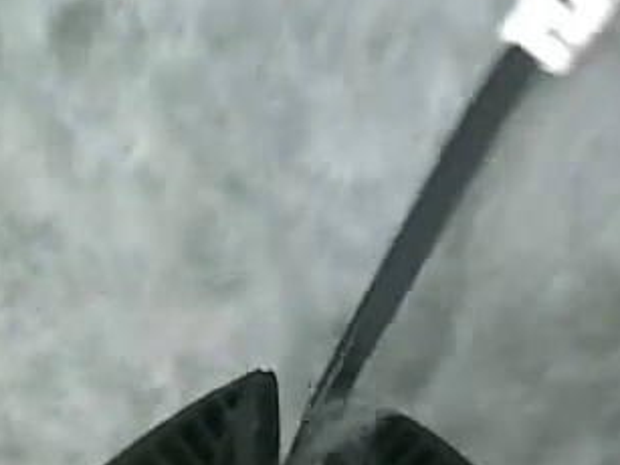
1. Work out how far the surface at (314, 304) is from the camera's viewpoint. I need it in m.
0.134
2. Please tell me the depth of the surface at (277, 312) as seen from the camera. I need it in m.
0.135
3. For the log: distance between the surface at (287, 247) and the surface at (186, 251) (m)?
0.014
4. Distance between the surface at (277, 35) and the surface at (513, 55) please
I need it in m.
0.032
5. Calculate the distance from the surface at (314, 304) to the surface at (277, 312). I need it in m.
0.006
